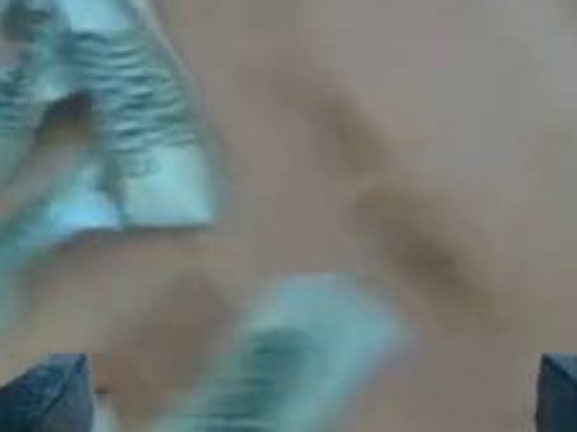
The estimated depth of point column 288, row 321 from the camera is 6.8 in.
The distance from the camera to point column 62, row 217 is 7.3 in.
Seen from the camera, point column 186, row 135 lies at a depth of 7.0 in.
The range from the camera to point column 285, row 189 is 6.7 in.
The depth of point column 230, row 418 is 7.0 in.
